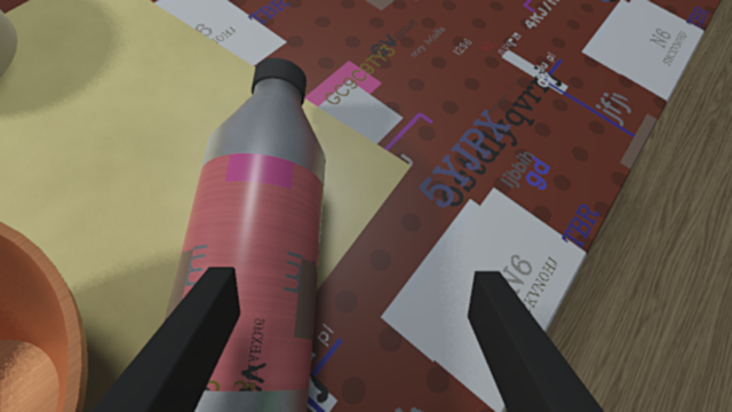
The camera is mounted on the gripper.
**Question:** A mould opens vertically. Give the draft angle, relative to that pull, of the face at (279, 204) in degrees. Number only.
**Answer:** 63

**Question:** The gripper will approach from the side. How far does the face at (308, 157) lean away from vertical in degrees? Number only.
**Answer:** 40

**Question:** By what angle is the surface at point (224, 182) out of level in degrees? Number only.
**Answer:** 20

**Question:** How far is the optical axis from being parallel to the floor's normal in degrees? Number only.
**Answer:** 25

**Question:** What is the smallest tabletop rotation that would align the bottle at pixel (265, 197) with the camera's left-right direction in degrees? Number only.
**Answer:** 89

